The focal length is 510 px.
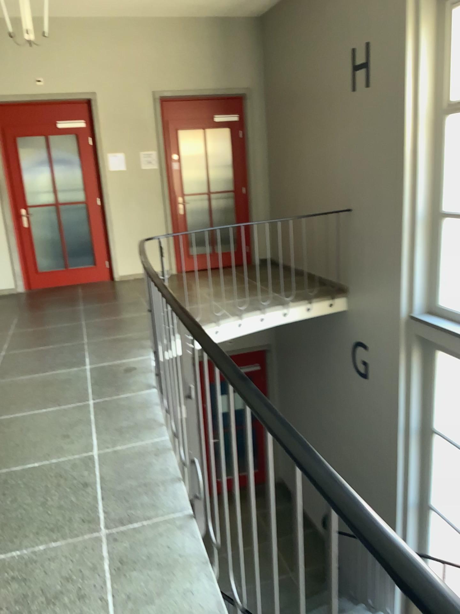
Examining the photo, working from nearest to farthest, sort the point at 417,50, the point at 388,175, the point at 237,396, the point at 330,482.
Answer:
the point at 330,482
the point at 237,396
the point at 417,50
the point at 388,175

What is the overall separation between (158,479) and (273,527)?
142cm

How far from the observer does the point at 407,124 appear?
4.36 metres

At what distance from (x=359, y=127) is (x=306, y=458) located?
462 cm

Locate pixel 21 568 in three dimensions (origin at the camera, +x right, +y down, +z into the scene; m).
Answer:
(-0.80, 1.00, 1.95)

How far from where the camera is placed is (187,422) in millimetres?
2131

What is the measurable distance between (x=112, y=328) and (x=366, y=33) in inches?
141

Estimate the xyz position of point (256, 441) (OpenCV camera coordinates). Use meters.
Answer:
(0.06, 0.32, 1.22)

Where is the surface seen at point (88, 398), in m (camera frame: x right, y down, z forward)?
(-0.95, 0.62, 3.43)

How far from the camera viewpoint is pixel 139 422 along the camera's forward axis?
3.05 m

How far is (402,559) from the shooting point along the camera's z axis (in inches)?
26.3

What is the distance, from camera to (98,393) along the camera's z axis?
11.5 feet

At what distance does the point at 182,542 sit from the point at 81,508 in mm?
530

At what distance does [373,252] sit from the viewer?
4953mm

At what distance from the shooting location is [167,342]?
223 cm

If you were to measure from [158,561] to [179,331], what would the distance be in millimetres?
876

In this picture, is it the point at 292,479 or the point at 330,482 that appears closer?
the point at 330,482

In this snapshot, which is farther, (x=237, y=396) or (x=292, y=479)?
(x=237, y=396)

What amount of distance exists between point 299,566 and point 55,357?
11.8 feet

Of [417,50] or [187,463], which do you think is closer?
[187,463]

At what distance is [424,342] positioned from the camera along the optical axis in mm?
4625

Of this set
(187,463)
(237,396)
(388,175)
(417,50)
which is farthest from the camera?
(388,175)

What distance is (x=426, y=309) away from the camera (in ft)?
15.5
